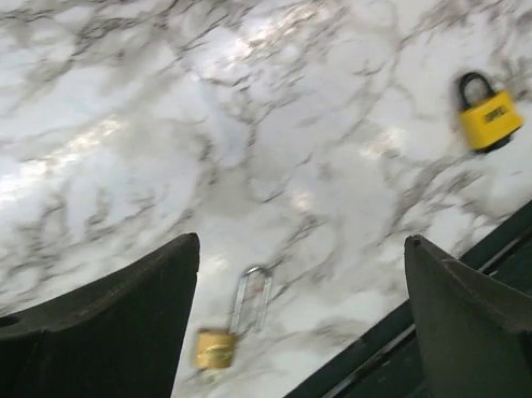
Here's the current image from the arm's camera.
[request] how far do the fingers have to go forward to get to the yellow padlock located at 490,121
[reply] 0.195 metres
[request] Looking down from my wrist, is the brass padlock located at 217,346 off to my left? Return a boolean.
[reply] True
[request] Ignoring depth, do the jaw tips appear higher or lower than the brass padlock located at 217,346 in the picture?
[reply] Higher
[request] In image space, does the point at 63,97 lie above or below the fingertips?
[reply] Above
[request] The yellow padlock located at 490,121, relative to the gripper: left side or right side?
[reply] Right
